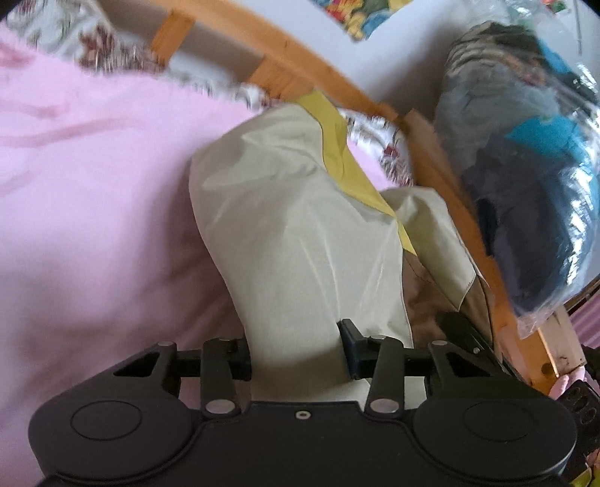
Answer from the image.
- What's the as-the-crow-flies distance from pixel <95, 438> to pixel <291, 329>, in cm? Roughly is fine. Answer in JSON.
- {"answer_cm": 9}
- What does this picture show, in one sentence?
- A black gripper is closed around a piece of beige fabric with a mustard-yellow strip, above a bed with a pink cover.
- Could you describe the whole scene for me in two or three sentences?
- Black gripper jaws at the bottom of the view hold up a bunched beige cloth with a mustard-yellow band. Behind it is a bed with a pink cover, some floral-patterned fabric and a wooden frame against a pale wall. On the right, a clear plastic bag is stuffed with dark, grey and blue fabric.
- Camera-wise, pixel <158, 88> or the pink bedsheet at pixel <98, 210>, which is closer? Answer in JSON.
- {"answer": "pink bedsheet at pixel <98, 210>"}
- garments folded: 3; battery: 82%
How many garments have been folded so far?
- 3 garments
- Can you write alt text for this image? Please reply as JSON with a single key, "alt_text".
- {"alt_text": "Black gripper holding beige and mustard-yellow fabric over a pink-covered bed, with a clear bag of dark and blue fabric to the right"}
